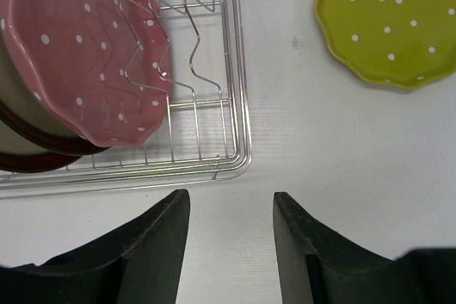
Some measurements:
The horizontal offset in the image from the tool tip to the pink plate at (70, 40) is 0.13 m to the left.
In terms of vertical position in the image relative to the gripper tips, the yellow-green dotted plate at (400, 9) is further up.
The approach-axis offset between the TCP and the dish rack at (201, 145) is 0.18 m.
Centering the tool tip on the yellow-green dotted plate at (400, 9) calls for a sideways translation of 0.19 m to the right.
